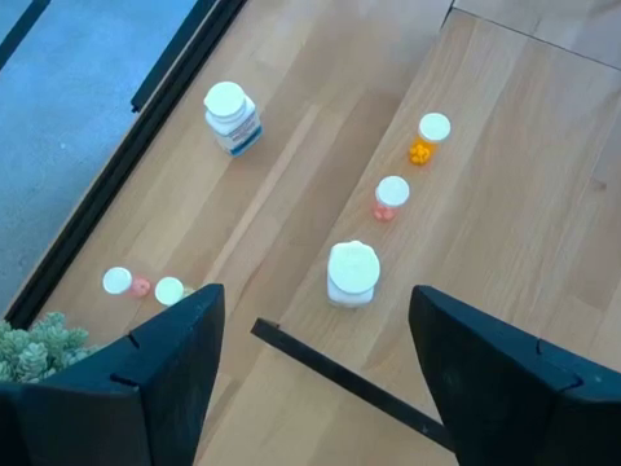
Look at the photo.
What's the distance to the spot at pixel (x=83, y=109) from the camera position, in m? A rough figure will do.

about 1.44 meters

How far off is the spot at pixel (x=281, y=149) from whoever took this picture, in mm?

about 494 millimeters

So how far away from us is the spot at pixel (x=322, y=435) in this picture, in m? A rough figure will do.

about 0.42 meters

